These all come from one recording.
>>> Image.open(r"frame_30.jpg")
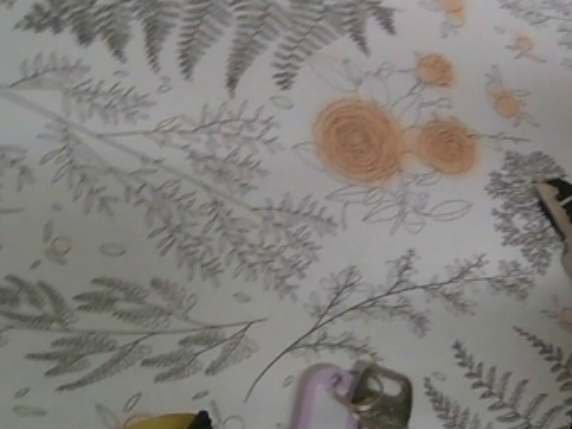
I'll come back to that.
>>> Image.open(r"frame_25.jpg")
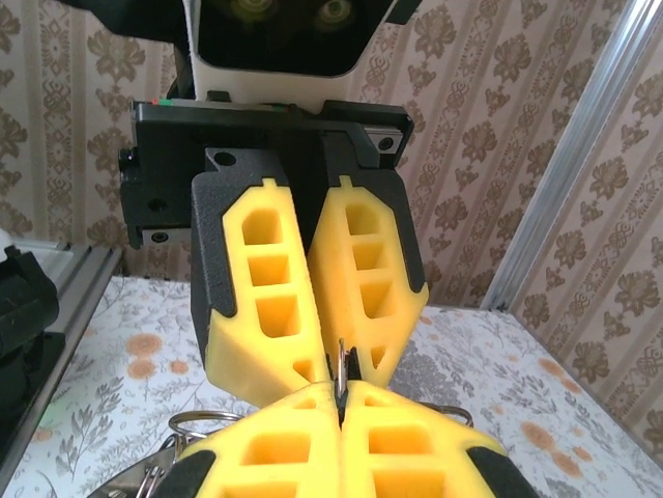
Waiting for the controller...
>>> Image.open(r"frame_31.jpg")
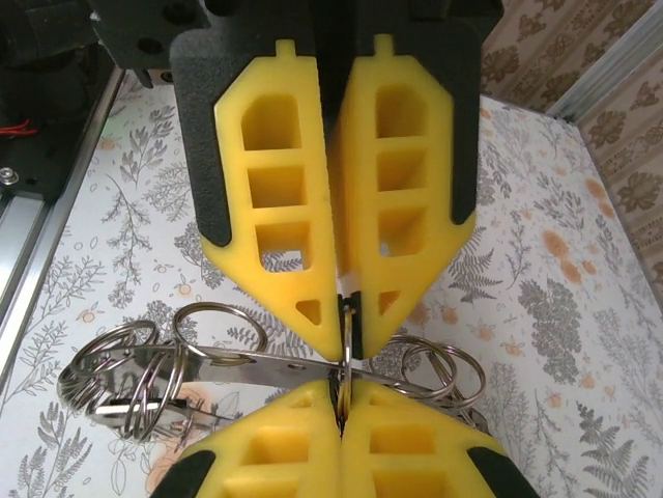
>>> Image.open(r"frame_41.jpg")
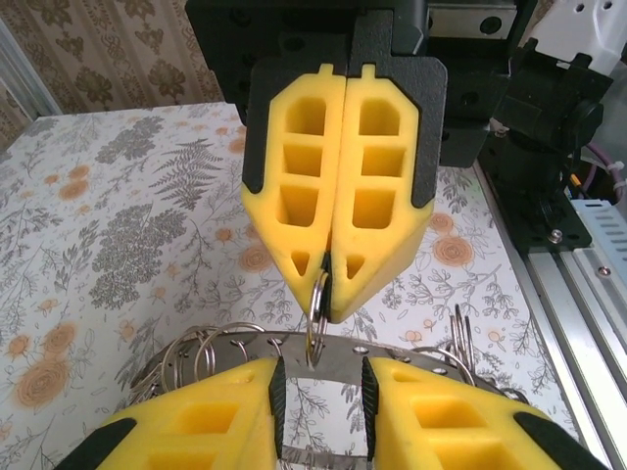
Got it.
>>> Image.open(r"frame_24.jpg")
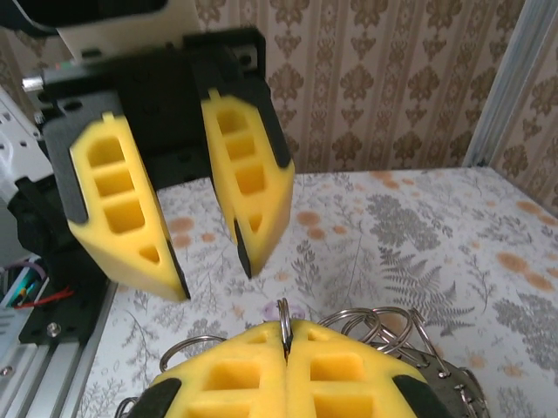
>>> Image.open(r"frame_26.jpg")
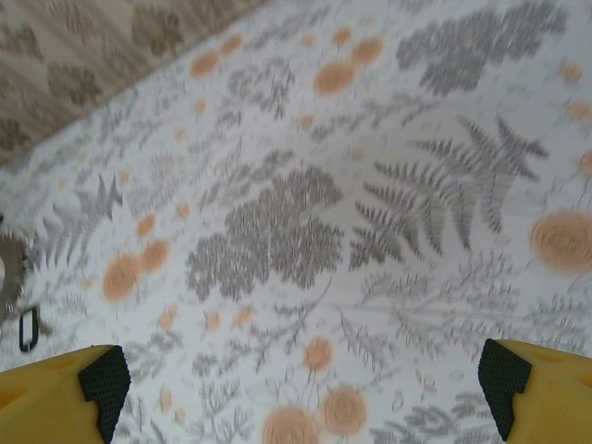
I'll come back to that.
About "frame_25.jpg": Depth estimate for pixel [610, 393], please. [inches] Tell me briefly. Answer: The depth is 24.5 inches.
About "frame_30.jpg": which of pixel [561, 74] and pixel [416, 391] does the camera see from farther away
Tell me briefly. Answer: Pixel [561, 74].
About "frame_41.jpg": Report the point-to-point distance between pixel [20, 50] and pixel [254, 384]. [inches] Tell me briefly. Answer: ~32.8 inches
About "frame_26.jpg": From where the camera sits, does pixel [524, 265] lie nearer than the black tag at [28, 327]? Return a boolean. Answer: true
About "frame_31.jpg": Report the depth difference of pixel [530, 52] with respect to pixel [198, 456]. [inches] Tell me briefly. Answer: 24.5 inches more distance.
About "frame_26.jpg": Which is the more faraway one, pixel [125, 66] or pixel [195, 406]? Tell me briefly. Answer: It would be pixel [125, 66].
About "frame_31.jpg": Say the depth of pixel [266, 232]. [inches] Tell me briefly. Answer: About 3.3 inches.
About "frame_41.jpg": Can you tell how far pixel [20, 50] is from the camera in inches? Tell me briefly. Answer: It's 25.6 inches away.
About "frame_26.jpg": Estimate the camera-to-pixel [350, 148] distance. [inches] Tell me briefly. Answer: It's 12.2 inches away.
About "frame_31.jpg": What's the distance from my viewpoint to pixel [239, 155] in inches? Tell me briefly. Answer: Pixel [239, 155] sits about 3.1 inches away.
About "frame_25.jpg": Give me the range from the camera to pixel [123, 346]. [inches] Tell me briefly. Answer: Close to 18.3 inches.
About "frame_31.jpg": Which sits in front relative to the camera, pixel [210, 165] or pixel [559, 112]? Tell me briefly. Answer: Pixel [210, 165], by the look of it.
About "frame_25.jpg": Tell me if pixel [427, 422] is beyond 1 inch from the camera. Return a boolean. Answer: true
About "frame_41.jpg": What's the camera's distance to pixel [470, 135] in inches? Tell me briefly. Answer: 5.6 inches from the camera.
